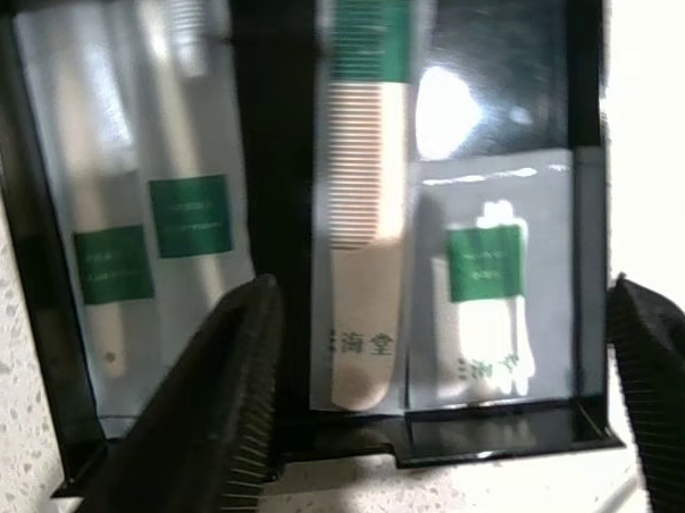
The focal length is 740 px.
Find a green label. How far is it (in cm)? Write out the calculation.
Location: (190, 199)
Edge pixels: (187, 179), (195, 255)
Apparent size = √((195 - 187)² + (255 - 179)²) = 76 px
True size ≈ 2.8 cm
Distance = focal length × true size / apparent size = 740 × 2.8 / 76 = 27.3 cm
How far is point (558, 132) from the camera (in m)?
0.274
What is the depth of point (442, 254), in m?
0.283
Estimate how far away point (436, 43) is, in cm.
26.5
